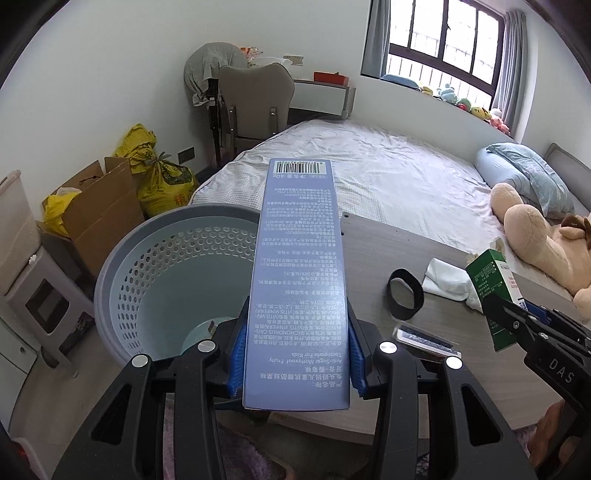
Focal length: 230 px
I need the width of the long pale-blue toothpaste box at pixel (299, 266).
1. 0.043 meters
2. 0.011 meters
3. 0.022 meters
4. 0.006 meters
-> 1
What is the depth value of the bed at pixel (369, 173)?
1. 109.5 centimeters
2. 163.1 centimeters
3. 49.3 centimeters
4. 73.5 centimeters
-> 4
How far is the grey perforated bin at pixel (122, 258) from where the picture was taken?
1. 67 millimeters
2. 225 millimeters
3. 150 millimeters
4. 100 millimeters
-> 2
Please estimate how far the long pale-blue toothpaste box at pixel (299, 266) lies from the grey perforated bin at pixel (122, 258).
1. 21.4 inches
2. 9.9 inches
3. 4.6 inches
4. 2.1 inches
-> 2
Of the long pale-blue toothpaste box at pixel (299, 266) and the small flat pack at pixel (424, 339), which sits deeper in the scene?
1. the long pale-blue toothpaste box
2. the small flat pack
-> 2
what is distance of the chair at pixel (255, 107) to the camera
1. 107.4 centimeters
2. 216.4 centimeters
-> 1
